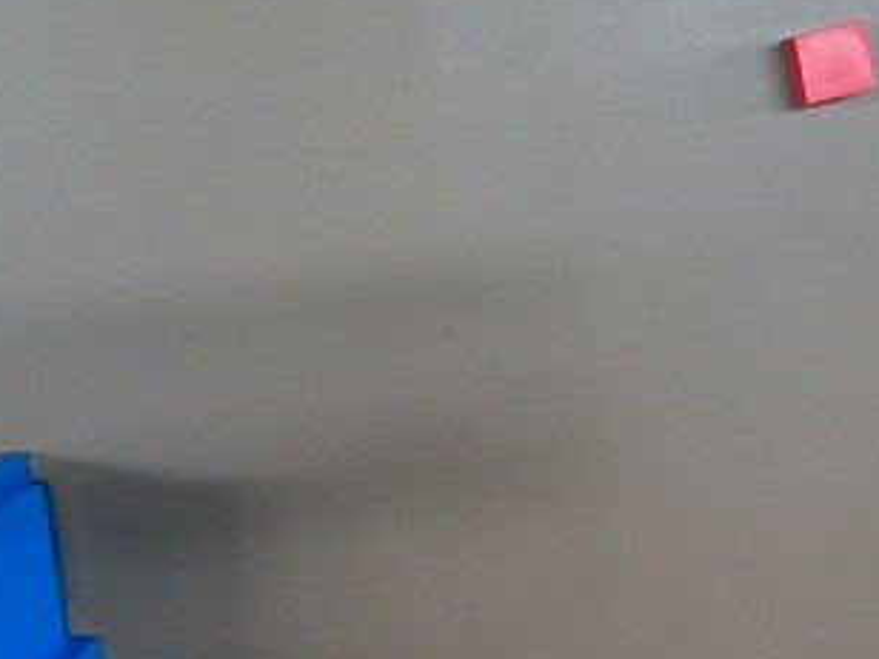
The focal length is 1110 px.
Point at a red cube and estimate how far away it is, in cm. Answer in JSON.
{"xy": [831, 61], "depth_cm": 55.4}
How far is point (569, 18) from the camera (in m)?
0.577
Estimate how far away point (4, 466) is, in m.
0.618
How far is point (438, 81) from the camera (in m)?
0.586
